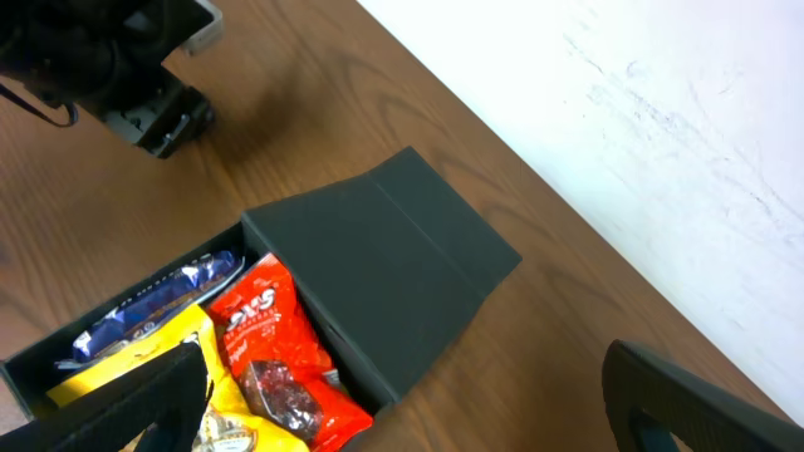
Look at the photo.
- Which way should the camera pan to push the yellow snack bag at pixel (235, 431) further from the centre of the view, right or left? Return JSON.
- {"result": "right"}
- After spinning the image half a turn, is the red snack packet at pixel (274, 355) on the right-hand side? Return JSON.
- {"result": "yes"}
